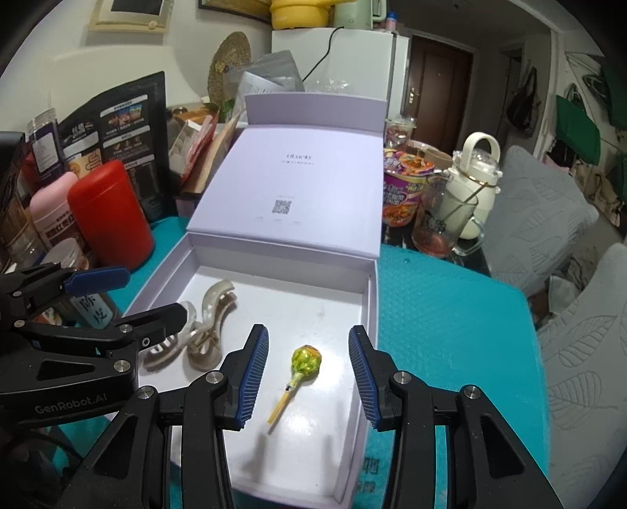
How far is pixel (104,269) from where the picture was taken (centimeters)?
13.5 cm
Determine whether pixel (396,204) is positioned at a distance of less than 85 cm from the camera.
yes
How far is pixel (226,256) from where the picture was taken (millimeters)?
276 mm
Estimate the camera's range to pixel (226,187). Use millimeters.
285 mm
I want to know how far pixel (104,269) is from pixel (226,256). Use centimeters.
15.3 cm
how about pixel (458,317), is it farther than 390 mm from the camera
no
